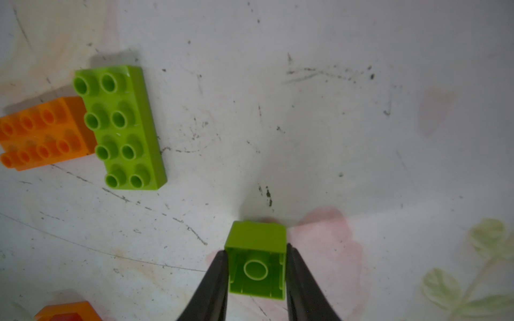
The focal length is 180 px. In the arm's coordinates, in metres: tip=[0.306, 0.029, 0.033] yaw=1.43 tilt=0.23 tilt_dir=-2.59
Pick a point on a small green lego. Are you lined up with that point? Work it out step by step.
Small green lego: pixel (256, 261)
Spot straight below the gripper: (255, 259)
Gap right in the image ≈ 0.001 m
Gap up in the image ≈ 0.001 m
Image right, in the arm's axes = (cos(yaw), sin(yaw)) = (cos(1.43), sin(1.43)) = (0.140, 0.990)
Image up, in the arm's axes = (-sin(yaw), cos(yaw)) = (-0.990, 0.140)
Move = gap right * image right + gap up * image up = 0.001 * (0.140, 0.990) + 0.001 * (-0.990, 0.140) = (-0.001, 0.001) m
Target = tip + move = (0.306, 0.029) + (-0.001, 0.001) = (0.305, 0.030) m
Distance to move = sqrt((-0.001)^2 + 0.001^2) = 0.001 m
Lined up (within 0.02 m)? 0.001 < 0.02, so yes
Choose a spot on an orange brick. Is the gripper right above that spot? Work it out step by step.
Orange brick: pixel (41, 133)
Spot straight below the gripper: (255, 259)
Gap right in the image ≈ -0.127 m
Gap up in the image ≈ 0.058 m
Image right, in the arm's axes = (cos(yaw), sin(yaw)) = (cos(1.43), sin(1.43)) = (0.140, 0.990)
Image up, in the arm's axes = (-sin(yaw), cos(yaw)) = (-0.990, 0.140)
Move = gap right * image right + gap up * image up = -0.127 * (0.140, 0.990) + 0.058 * (-0.990, 0.140) = (-0.075, -0.118) m
Target = tip + move = (0.306, 0.029) + (-0.075, -0.118) = (0.231, -0.089) m
Distance to move = sqrt((-0.075)^2 + (-0.118)^2) = 0.140 m
Lined up (within 0.02 m)? 0.140 >= 0.02, so no
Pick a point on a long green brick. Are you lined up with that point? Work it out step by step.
Long green brick: pixel (122, 128)
Spot straight below the gripper: (255, 259)
Gap right in the image ≈ -0.069 m
Gap up in the image ≈ 0.063 m
Image right, in the arm's axes = (cos(yaw), sin(yaw)) = (cos(1.43), sin(1.43)) = (0.140, 0.990)
Image up, in the arm's axes = (-sin(yaw), cos(yaw)) = (-0.990, 0.140)
Move = gap right * image right + gap up * image up = -0.069 * (0.140, 0.990) + 0.063 * (-0.990, 0.140) = (-0.072, -0.059) m
Target = tip + move = (0.306, 0.029) + (-0.072, -0.059) = (0.234, -0.030) m
Distance to move = sqrt((-0.072)^2 + (-0.059)^2) = 0.093 m
Lined up (within 0.02 m)? 0.093 >= 0.02, so no
